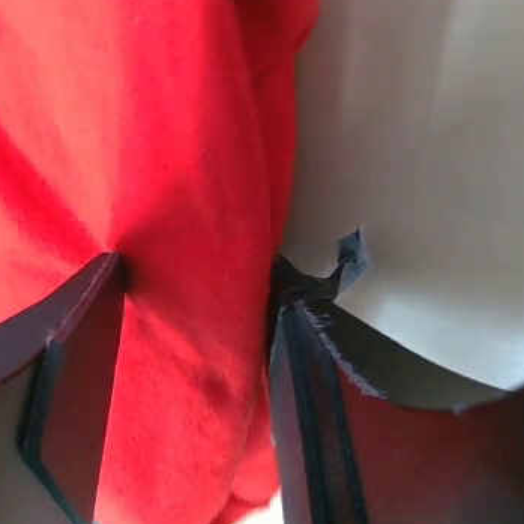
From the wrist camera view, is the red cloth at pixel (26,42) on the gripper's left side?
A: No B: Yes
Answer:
B
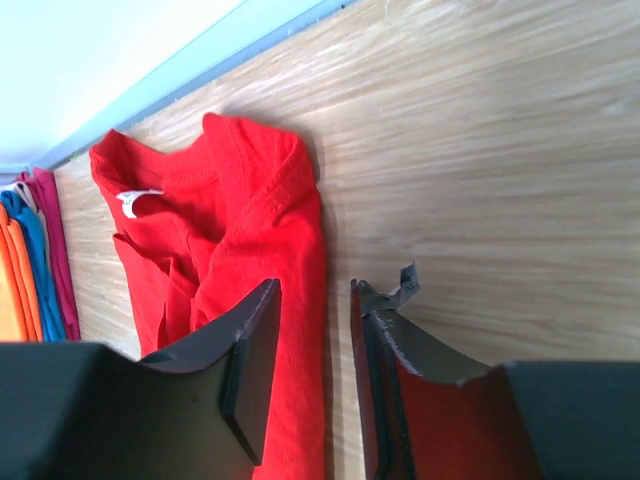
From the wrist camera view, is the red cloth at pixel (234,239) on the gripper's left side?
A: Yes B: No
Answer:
A
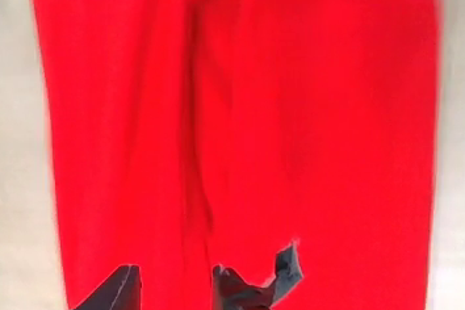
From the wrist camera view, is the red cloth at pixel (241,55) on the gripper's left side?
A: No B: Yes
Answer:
A
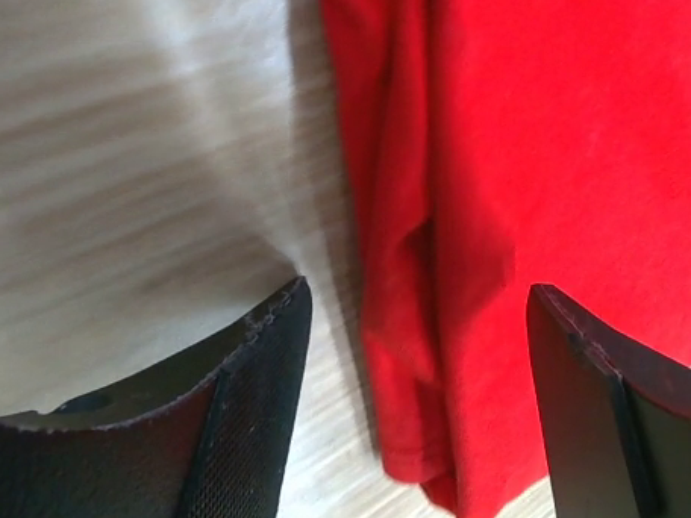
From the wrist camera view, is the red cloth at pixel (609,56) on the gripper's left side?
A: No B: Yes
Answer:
A
